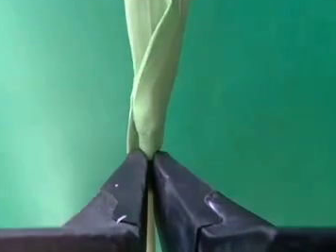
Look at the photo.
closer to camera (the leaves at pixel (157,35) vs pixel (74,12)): The leaves at pixel (157,35).
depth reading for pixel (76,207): 177 millimetres.
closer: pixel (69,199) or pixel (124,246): Pixel (124,246).
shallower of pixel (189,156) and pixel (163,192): Pixel (163,192).
